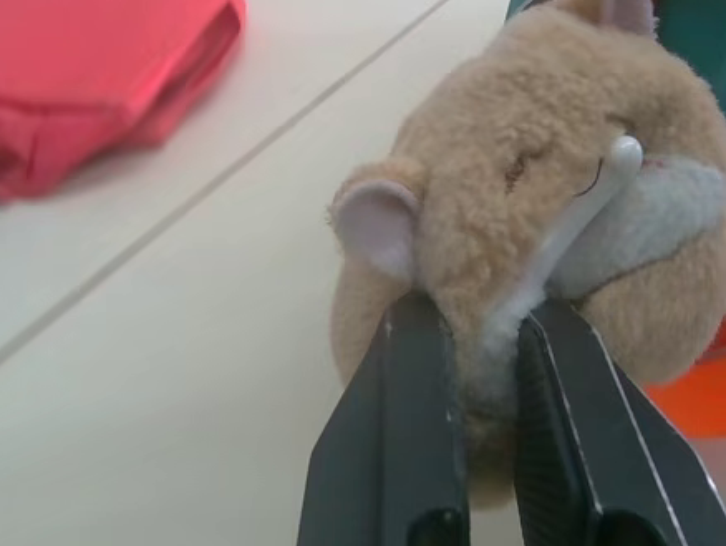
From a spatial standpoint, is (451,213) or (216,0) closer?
(451,213)

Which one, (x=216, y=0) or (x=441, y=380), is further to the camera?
(x=216, y=0)

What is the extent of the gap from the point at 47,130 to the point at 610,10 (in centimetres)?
30.6

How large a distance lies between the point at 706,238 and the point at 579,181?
23 mm

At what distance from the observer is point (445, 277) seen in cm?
8.3

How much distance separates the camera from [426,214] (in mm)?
87

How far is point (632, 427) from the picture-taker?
64mm

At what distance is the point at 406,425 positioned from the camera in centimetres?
6.4

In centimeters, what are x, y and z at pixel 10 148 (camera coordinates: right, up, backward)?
(-18.0, 6.4, -34.0)

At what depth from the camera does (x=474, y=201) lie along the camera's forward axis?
0.274 feet

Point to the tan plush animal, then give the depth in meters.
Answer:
(564, 218), 0.083 meters

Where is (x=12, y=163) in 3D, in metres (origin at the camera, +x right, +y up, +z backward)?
(-0.179, 0.056, -0.341)

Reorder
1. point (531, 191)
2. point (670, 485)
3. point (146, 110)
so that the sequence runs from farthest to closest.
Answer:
point (146, 110), point (531, 191), point (670, 485)

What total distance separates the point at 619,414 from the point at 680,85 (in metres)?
0.052

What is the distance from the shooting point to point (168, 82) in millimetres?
342

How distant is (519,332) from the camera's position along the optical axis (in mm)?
81

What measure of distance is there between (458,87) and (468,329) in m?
0.037

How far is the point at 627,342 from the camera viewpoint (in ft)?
0.294
